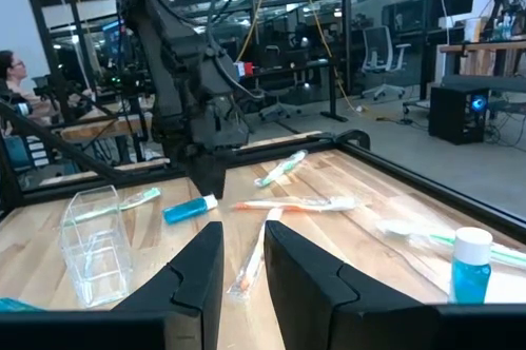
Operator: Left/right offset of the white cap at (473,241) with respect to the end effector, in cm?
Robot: Roughly 17.1cm right for the white cap at (473,241).
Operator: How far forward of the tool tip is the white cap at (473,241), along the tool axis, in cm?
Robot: About 11.7cm along the axis.
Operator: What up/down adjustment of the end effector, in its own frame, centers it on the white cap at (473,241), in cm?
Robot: Go 6.9cm down.
